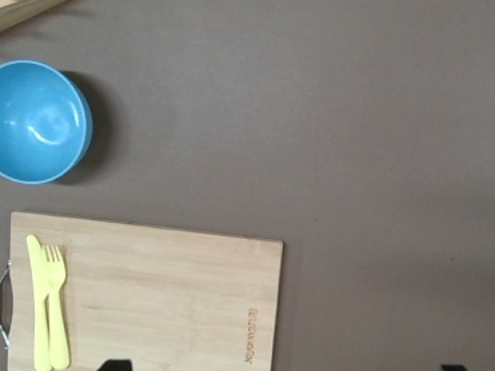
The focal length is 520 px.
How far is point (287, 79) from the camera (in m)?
0.598
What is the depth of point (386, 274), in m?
0.621
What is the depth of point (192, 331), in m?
0.628
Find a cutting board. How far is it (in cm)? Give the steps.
Location: (179, 302)
Opposite edges: (14, 306), (272, 335)
Size in the image = √((272 - 14)² + (335 - 306)²) = 260 px
True size ≈ 32.3 cm
Distance from the camera = focal length × true size / size in the image = 520 × 32.3 / 260 = 64.6 cm
